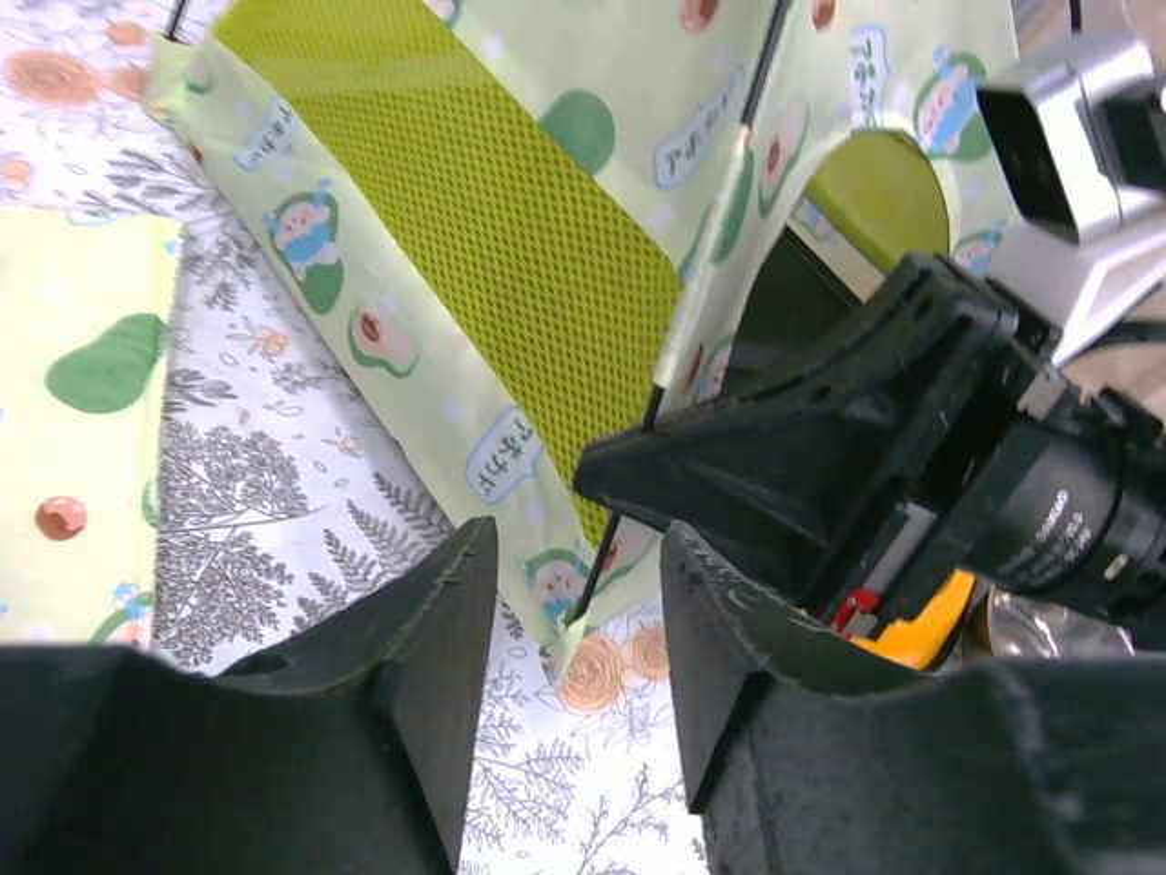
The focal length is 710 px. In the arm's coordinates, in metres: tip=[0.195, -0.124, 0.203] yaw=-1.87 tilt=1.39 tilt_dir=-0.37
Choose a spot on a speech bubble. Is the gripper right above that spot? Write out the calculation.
Speech bubble: pixel (507, 454)
Going straight down, the gripper lands at: (397, 691)
Offset right in the picture: about 0.017 m
Offset up in the picture: about 0.080 m
Picture right, in the arm's axes = (cos(yaw), sin(yaw)) = (cos(-1.87), sin(-1.87)) = (-0.295, -0.956)
Picture up, in the arm's axes = (-sin(yaw), cos(yaw)) = (0.956, -0.295)
Move = offset right * picture right + offset up * picture up = 0.017 * (-0.295, -0.956) + 0.080 * (0.956, -0.295) = (0.071, -0.040) m
New position = tip + move = (0.195, -0.124) + (0.071, -0.040) = (0.266, -0.164) m
Distance to move = sqrt(0.071^2 + (-0.040)^2) = 0.081 m
Lined up (within 0.02 m)? 0.081 >= 0.02, so no
